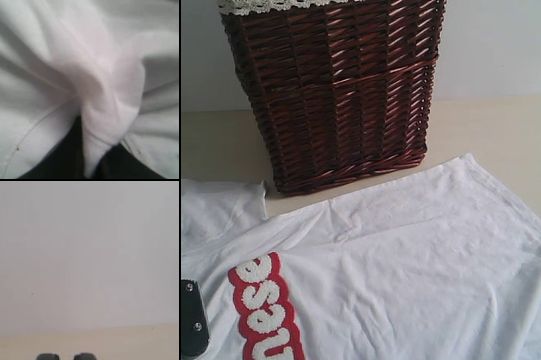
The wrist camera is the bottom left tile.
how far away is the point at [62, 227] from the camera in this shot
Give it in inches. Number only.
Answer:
28
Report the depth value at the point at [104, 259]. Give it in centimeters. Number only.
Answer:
76
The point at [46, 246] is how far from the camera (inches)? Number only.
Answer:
28
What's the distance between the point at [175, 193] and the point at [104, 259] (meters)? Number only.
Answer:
0.18
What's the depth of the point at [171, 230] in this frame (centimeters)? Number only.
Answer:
77
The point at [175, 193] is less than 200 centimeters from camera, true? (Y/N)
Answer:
Y
